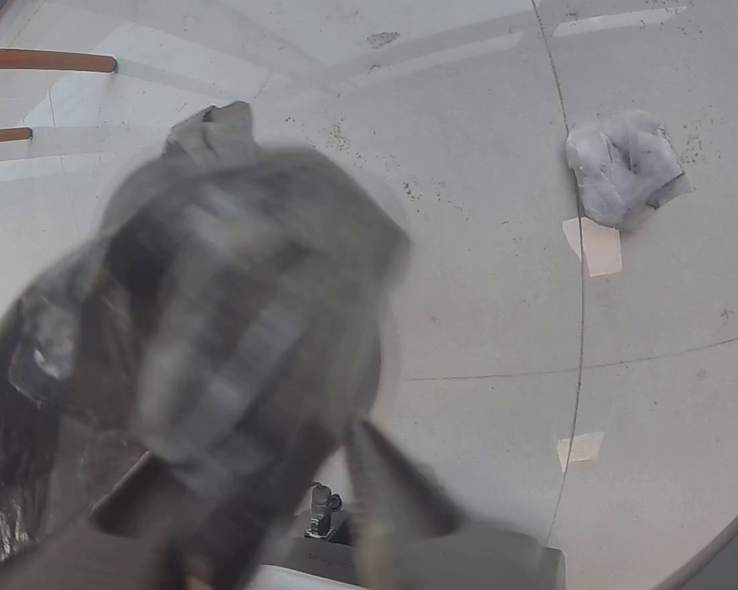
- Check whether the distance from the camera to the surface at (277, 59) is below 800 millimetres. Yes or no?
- yes
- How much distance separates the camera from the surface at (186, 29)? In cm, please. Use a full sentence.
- The surface at (186, 29) has a depth from the camera of 34.0 centimetres.
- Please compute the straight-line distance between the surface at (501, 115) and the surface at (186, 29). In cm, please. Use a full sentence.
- Going straight from the surface at (501, 115) to the surface at (186, 29) covers 41.8 centimetres.
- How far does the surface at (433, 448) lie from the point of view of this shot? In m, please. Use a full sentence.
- The distance from the camera to the surface at (433, 448) is 0.493 metres.
